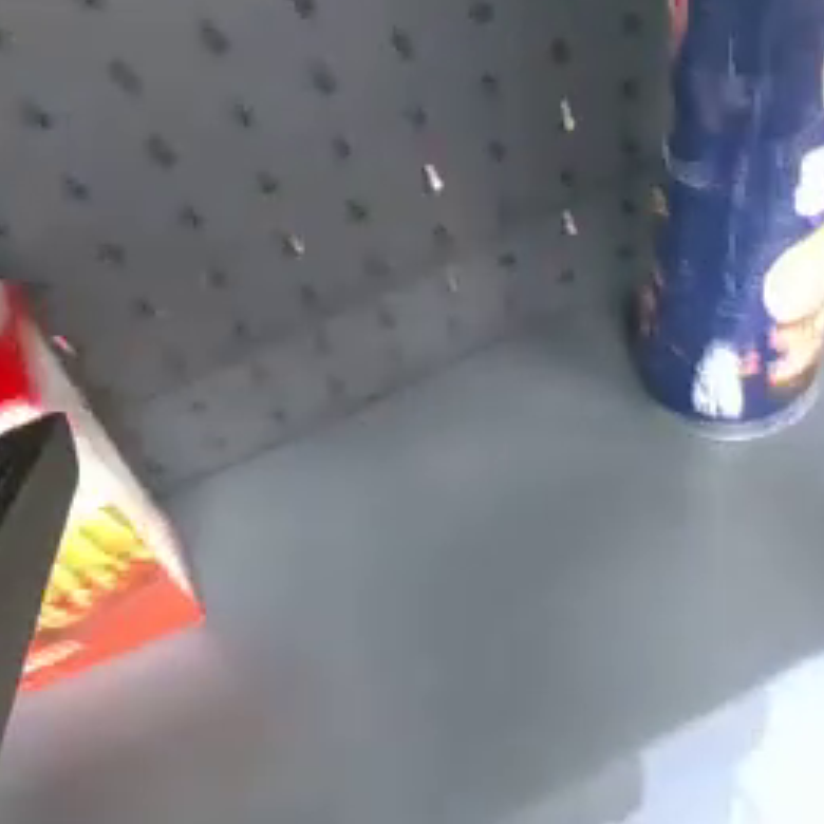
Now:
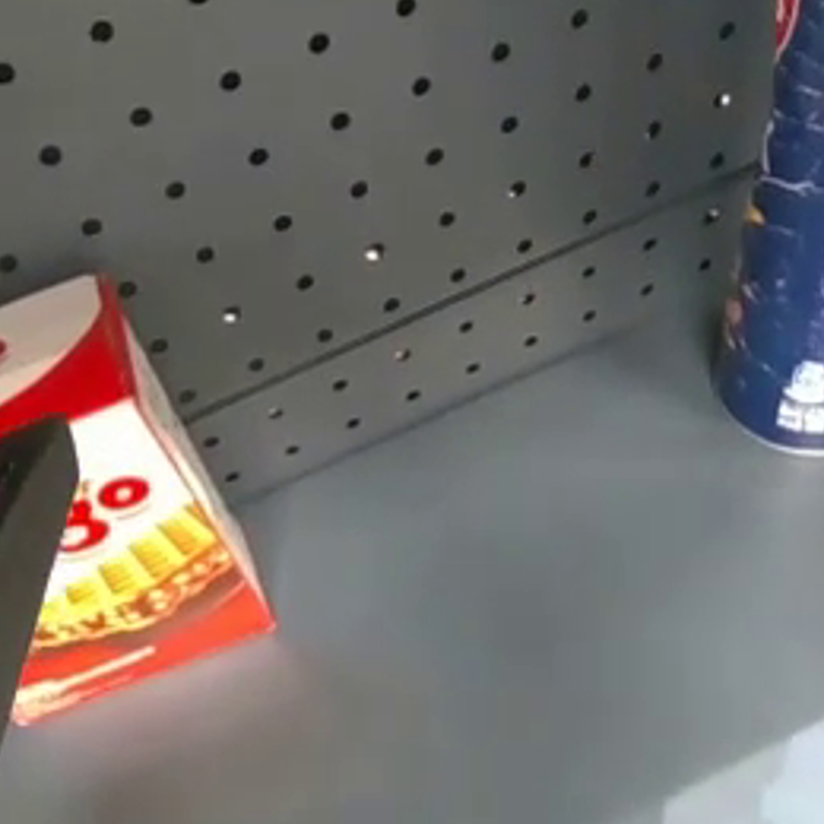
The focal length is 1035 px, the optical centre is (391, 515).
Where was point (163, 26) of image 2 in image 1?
[53, 28]
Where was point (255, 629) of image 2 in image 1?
[182, 621]
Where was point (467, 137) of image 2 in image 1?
[374, 131]
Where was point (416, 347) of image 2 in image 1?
[338, 339]
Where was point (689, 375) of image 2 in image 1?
[611, 360]
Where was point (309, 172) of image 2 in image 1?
[214, 169]
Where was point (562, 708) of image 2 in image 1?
[484, 694]
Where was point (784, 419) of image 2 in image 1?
[700, 403]
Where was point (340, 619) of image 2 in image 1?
[266, 611]
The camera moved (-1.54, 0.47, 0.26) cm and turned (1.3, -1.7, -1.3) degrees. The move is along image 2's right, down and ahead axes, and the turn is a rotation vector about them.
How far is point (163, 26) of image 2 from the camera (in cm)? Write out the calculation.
In image 1: (53, 28)
Lens distortion: small
Corrected for the turn = (53, 28) rotated by (-1.3, 1.7, 1.3) degrees = (101, 54)
Shift in x = 101 - 163 = -62 px
Pixels from centre = 101 - 391 = -290 px
Depth = (focal length * move right - pixels from centre * move ahead) / shift = (1035 * (-1.54) - (-290) * 0.26) / (-62) = (-1593.9 - (-75.4)) / (-62) = -1518.5 / (-62) = 24.5 cm
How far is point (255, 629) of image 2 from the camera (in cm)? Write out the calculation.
In image 1: (182, 621)
Lens distortion: small
Corrected for the turn = (182, 621) rotated by (-1.3, 1.7, 1.3) degrees = (211, 640)
Shift in x = 211 - 255 = -44 px
Pixels from centre = 211 - 391 = -180 px
Depth = (focal length * move right - pixels from centre * move ahead) / shift = (1035 * (-1.54) - (-180) * 0.26) / (-44) = (-1593.9 - (-46.8)) / (-44) = -1547.1 / (-44) = 35.2 cm
